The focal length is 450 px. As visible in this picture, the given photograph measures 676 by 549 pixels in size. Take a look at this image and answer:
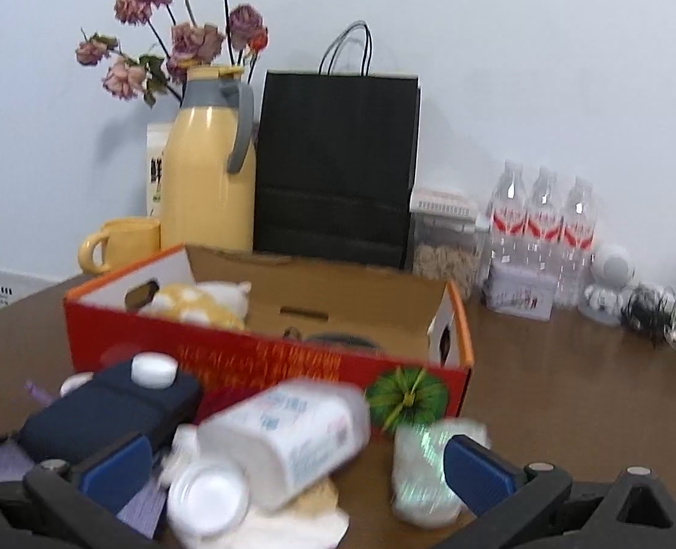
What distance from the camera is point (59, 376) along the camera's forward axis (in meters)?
0.34

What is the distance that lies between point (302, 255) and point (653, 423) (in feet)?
1.83

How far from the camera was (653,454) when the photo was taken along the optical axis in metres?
0.31

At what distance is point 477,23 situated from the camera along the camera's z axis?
2.217ft

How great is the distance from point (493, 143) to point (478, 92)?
9.2 cm

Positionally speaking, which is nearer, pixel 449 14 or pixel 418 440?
pixel 418 440

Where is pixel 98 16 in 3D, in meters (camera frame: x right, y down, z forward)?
(-0.535, -0.633, 0.825)

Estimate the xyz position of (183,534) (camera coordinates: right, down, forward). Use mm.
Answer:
(-78, 133, 194)

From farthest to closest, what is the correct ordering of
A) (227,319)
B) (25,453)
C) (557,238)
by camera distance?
(557,238), (227,319), (25,453)

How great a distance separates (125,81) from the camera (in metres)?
0.61

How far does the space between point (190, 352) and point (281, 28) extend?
2.241 feet

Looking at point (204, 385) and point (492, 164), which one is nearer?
point (204, 385)

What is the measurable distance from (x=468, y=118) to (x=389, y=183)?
20.5 centimetres

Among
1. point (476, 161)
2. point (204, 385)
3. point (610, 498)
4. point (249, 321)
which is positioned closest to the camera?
point (610, 498)

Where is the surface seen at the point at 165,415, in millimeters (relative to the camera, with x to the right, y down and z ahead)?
(-100, 81, 239)

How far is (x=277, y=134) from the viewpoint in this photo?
0.70m

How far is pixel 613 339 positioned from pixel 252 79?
2.503 feet

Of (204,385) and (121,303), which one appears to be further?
(121,303)

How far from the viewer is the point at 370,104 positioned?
2.144ft

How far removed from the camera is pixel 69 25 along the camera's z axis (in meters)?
0.85

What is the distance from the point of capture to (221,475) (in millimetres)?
208

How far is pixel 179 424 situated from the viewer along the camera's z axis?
0.26 meters

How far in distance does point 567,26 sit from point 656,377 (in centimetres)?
58.9
